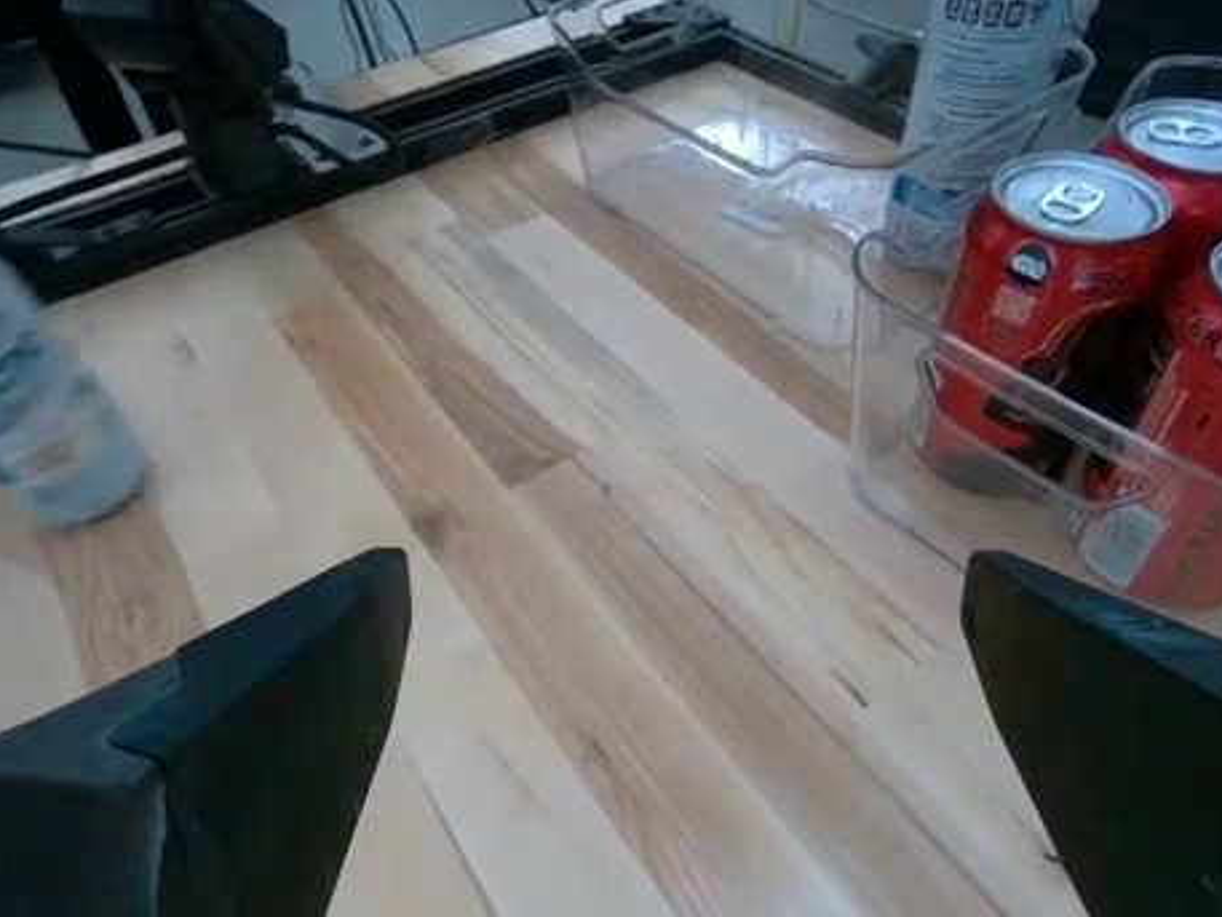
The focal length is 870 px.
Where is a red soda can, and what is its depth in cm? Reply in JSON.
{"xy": [1065, 223], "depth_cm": 27.4}
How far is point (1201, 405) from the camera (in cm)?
25.5
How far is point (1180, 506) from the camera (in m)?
0.273
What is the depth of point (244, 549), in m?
0.365
